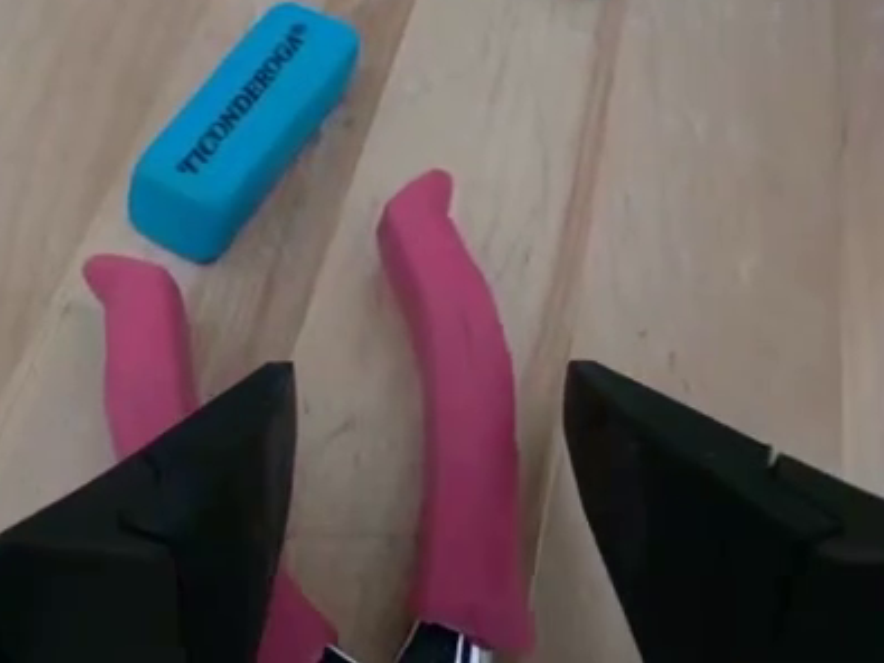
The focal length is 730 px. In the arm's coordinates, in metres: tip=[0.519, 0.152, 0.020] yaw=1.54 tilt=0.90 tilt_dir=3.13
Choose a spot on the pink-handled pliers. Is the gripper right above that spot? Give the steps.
Pink-handled pliers: at (450, 386)
Where the gripper would land: (428, 388)
Offset right in the image ~ 0.003 m
Offset up in the image ~ -0.001 m
Image right, in the arm's axes = (cos(yaw), sin(yaw)) = (cos(1.54), sin(1.54)) = (0.031, 1.000)
Image up, in the arm's axes = (-sin(yaw), cos(yaw)) = (-1.000, 0.031)
Move = offset right * image right + offset up * image up = 0.003 * (0.031, 1.000) + (-0.001) * (-1.000, 0.031) = (0.001, 0.003) m
Target = tip + move = (0.519, 0.152) + (0.001, 0.003) = (0.520, 0.155) m
Length of the move = sqrt(0.001**2 + 0.003**2) = 0.003 m
Lined up (within 0.02 m)? 0.003 < 0.02, so yes
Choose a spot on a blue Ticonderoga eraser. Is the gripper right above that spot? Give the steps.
Blue Ticonderoga eraser: at (247, 128)
Where the gripper would land: (428, 388)
Offset right in the image ~ -0.029 m
Offset up in the image ~ 0.046 m
Image right, in the arm's axes = (cos(yaw), sin(yaw)) = (cos(1.54), sin(1.54)) = (0.031, 1.000)
Image up, in the arm's axes = (-sin(yaw), cos(yaw)) = (-1.000, 0.031)
Move = offset right * image right + offset up * image up = -0.029 * (0.031, 1.000) + 0.046 * (-1.000, 0.031) = (-0.047, -0.028) m
Target = tip + move = (0.519, 0.152) + (-0.047, -0.028) = (0.472, 0.124) m
Length of the move = sqrt((-0.047)**2 + (-0.028)**2) = 0.055 m
Lined up (within 0.02 m)? 0.055 >= 0.02, so no
